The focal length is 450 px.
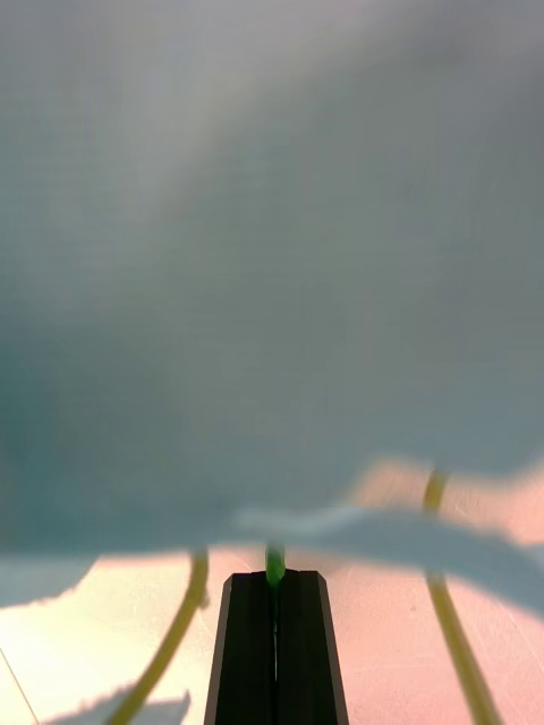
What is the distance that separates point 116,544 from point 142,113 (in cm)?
11.0

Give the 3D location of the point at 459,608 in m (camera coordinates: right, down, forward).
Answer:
(0.047, 0.059, 0.106)

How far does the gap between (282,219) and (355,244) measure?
18 millimetres

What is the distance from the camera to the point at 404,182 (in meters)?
0.099

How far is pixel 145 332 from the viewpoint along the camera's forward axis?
11.2 centimetres

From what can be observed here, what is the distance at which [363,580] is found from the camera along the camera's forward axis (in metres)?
0.110

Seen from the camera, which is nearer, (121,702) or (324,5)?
(324,5)

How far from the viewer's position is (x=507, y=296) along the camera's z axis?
0.321 ft

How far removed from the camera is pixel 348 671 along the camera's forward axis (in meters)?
0.112

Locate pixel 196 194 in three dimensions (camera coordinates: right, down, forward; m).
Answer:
(-0.017, -0.041, 0.106)

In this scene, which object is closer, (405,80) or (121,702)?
(405,80)

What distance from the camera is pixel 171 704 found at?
12.2 centimetres

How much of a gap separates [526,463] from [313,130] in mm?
90

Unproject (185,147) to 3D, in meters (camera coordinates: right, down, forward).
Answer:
(-0.019, -0.051, 0.105)

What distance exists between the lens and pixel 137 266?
110 millimetres

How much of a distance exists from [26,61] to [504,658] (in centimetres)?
18.7

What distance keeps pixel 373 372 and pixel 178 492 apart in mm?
58

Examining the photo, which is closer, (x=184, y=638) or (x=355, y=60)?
(x=355, y=60)

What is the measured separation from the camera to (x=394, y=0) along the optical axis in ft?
0.312

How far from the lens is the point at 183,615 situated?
11.8 centimetres

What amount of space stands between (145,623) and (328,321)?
95mm
